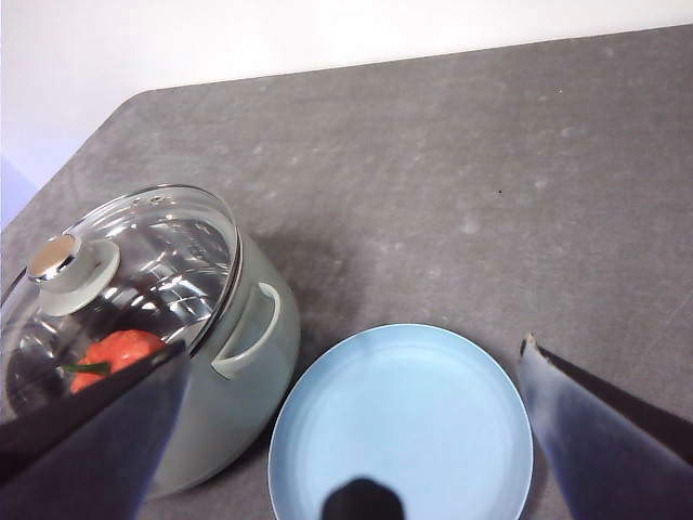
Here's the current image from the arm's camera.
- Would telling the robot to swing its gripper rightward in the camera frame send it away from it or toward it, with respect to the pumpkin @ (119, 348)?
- away from it
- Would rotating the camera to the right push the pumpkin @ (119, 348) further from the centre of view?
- yes
